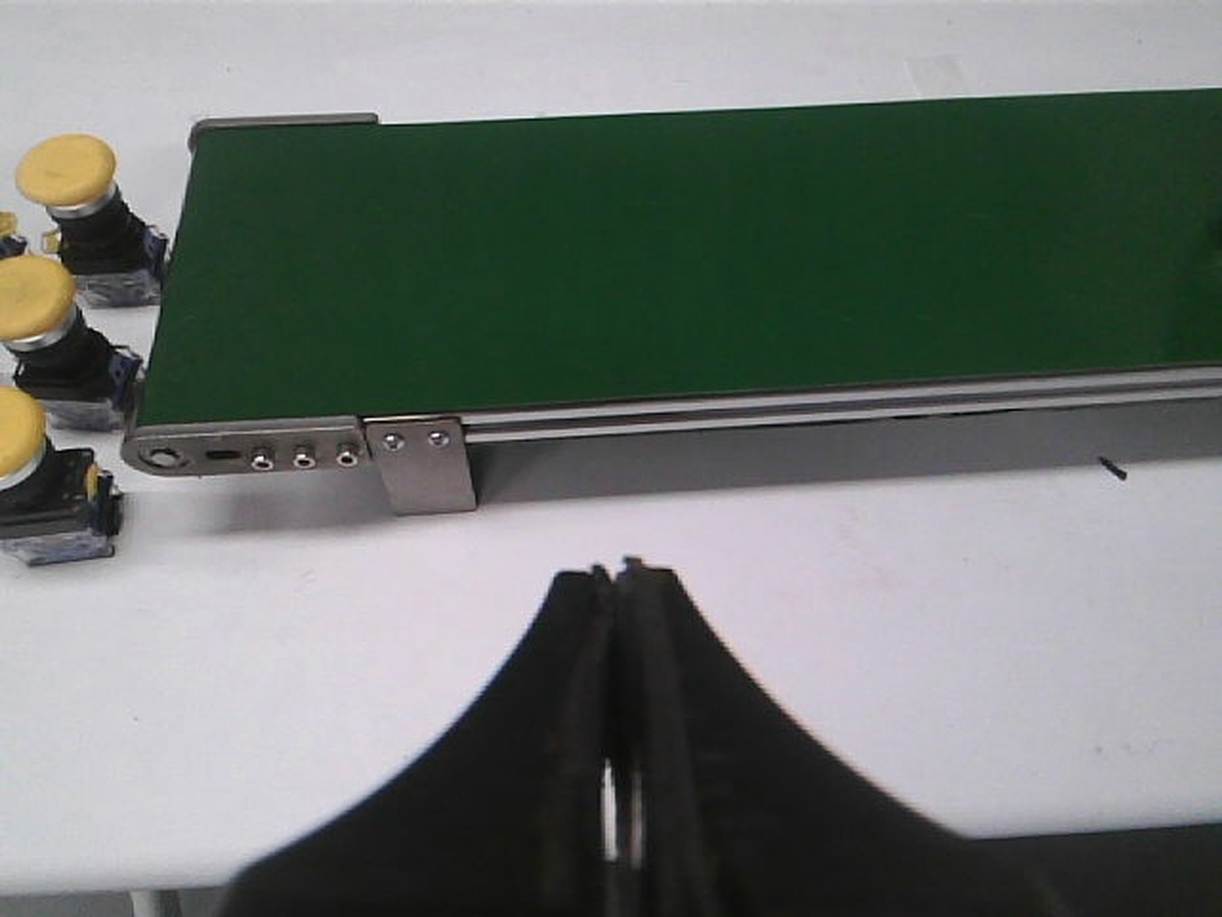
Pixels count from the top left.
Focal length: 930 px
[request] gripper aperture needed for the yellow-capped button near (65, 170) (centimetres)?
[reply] I'd put it at 4cm.
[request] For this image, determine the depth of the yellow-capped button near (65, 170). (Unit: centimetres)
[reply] It's about 38cm away.
